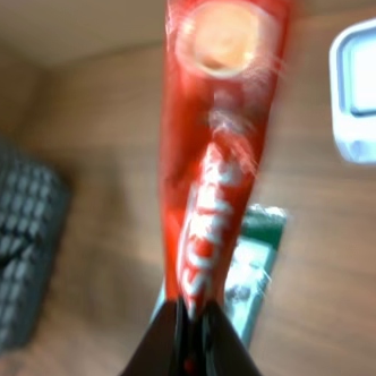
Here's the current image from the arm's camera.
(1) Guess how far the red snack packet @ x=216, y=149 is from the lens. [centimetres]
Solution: Maybe 7.8 centimetres.
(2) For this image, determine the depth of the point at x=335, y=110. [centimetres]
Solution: Somewhere near 36.4 centimetres.
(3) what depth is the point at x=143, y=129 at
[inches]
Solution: It's 25.1 inches away.
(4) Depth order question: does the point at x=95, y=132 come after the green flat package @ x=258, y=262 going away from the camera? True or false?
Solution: True
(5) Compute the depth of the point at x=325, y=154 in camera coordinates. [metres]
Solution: 0.427 metres.
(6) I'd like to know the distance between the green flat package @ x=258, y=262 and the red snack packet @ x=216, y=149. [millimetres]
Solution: approx 368 millimetres
